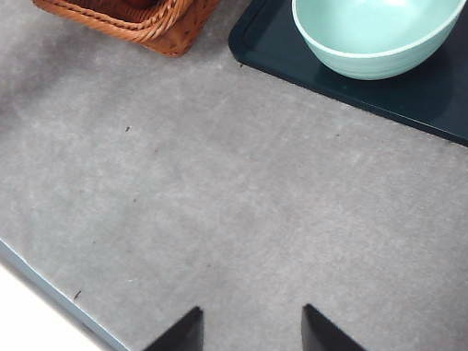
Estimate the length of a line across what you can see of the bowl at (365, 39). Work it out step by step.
Physical size ≈ 9.2 cm
Edges: (305, 40), (445, 40)
Size in pixels = 445 - 305 = 140 px
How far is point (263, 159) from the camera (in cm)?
33.9
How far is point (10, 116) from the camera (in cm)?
45.1
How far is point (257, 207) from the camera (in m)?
0.33
